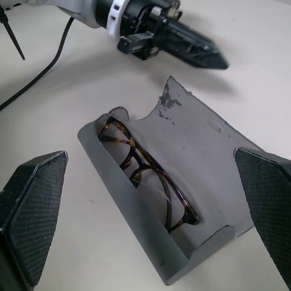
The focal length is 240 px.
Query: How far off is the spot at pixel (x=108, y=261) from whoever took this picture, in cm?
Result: 17 cm
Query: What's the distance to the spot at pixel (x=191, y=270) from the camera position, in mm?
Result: 163 mm
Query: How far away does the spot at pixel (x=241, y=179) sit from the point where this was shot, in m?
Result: 0.10 m
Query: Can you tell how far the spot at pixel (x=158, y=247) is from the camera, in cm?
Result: 16 cm
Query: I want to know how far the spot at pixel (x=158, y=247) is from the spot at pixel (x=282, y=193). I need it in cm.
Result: 11 cm
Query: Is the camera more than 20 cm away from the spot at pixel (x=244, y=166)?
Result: nope
